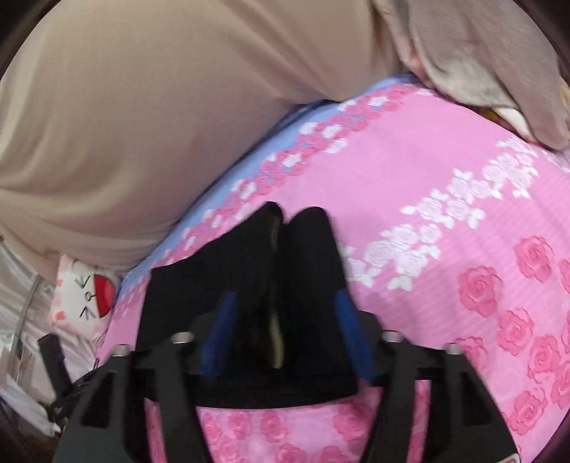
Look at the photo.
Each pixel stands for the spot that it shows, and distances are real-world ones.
[INFO] distance point column 122, row 349 to point column 166, row 272: 11.3 in
[INFO] camera depth of point column 305, row 215: 9.0 in
[INFO] point column 122, row 349-to-point column 160, row 296 depth gap: 9.1 in
[INFO] closer: point column 156, row 133 or point column 368, row 355: point column 368, row 355
[INFO] depth order point column 166, row 272 vs point column 448, row 233 - farther: point column 166, row 272
[INFO] estimated 3D distance, point column 160, row 296 to point column 156, row 133: 11.9 in
